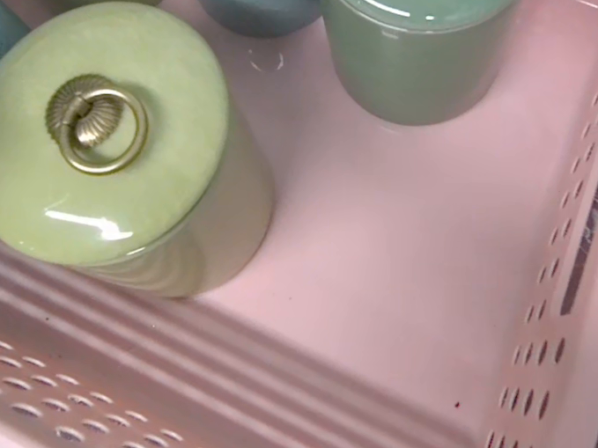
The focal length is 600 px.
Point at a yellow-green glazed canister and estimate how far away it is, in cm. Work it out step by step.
Position in the image: (111, 152)
Edge pixels: (87, 271), (168, 13)
Apparent size = √((168 - 87)² + (271 - 13)²) = 270 px
Real size ≈ 7.7 cm
Distance = focal length × real size / apparent size = 600 × 7.7 / 270 = 17.1 cm
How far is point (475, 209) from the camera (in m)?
0.257
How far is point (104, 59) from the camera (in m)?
0.178
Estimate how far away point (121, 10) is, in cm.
18.9
